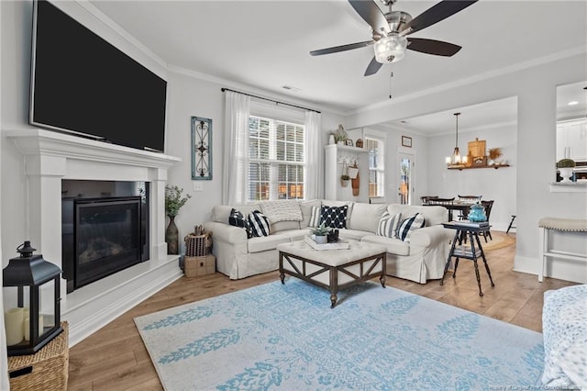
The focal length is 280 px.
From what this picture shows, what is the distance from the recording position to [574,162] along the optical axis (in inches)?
129

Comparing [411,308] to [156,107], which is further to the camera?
[156,107]

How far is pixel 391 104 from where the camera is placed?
5.11 meters

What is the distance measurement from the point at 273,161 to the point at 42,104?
3200mm

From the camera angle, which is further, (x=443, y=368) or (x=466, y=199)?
(x=466, y=199)

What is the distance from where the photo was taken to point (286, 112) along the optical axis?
16.5 ft

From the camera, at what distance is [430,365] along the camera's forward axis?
172 centimetres

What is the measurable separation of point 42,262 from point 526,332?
323cm

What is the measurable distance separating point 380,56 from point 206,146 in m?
2.70

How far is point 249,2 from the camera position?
7.98 feet

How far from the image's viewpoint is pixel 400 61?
3.54 m

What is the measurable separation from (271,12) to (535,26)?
8.41ft

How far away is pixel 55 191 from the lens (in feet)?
6.75

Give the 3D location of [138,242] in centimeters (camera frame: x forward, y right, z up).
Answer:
(325, -177, -54)

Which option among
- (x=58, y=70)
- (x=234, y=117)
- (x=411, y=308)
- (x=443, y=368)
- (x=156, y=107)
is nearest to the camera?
(x=443, y=368)

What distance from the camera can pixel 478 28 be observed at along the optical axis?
9.21 feet

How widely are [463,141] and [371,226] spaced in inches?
211

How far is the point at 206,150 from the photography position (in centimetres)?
409

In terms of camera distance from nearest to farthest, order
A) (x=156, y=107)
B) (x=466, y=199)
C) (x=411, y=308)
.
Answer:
(x=411, y=308) < (x=156, y=107) < (x=466, y=199)

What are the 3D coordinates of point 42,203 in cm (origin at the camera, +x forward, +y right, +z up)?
(197, -174, -5)

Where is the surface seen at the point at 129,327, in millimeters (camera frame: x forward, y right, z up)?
(2248, -1297, -1043)

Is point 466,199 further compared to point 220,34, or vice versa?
point 466,199

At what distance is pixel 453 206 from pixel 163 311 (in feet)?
17.4
